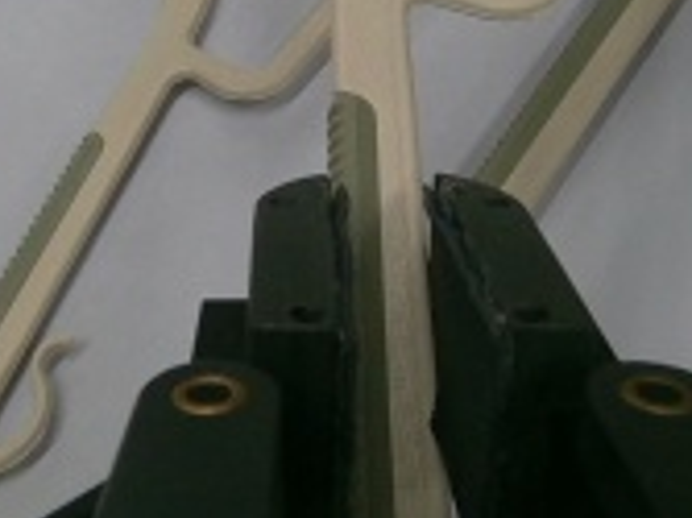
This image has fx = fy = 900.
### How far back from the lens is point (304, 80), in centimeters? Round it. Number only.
20

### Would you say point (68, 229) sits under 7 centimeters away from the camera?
no

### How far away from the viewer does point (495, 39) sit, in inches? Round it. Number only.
8

